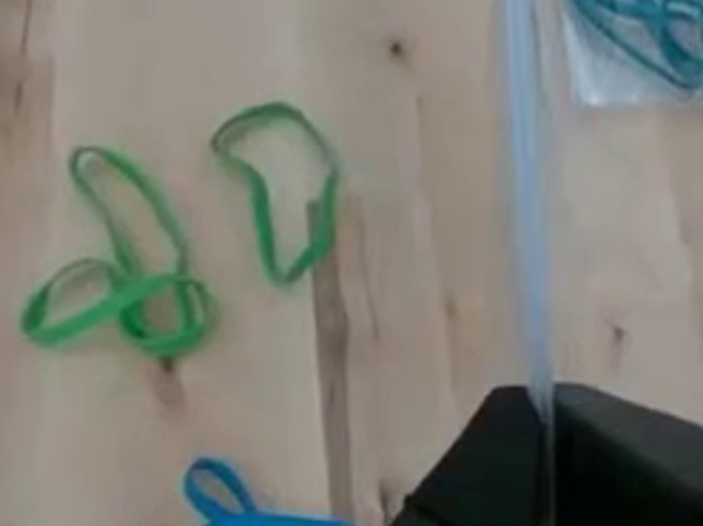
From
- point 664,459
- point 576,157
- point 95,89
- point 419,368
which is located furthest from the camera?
point 95,89

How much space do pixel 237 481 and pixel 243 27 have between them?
0.555ft

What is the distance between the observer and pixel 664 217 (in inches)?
12.61

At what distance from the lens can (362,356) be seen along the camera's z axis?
1.021 feet

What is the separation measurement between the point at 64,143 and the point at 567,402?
0.936 ft

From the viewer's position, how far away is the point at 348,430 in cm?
30.4

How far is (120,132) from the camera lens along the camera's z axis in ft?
1.130

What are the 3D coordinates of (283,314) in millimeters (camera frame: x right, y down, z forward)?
(-22, 17, 318)

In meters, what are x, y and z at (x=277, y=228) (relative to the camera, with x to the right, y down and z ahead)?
(-0.025, -0.012, 0.328)

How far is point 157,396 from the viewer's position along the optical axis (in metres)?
0.312

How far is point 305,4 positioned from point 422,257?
4.40 inches

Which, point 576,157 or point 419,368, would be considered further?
point 576,157

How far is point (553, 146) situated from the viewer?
0.331 metres

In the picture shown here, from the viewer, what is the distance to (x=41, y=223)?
33.5 cm

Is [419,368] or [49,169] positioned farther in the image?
[49,169]

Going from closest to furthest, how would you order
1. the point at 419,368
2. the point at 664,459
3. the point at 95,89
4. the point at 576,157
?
the point at 664,459 < the point at 419,368 < the point at 576,157 < the point at 95,89

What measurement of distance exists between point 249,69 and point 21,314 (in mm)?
119

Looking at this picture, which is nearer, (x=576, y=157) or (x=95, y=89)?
(x=576, y=157)

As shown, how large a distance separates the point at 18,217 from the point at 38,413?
0.071 metres

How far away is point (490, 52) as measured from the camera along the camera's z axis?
346 millimetres

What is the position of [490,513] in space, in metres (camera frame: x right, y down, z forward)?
(0.011, 0.019, 0.070)

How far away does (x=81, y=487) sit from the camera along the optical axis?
0.997 ft

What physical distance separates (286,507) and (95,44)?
187 mm
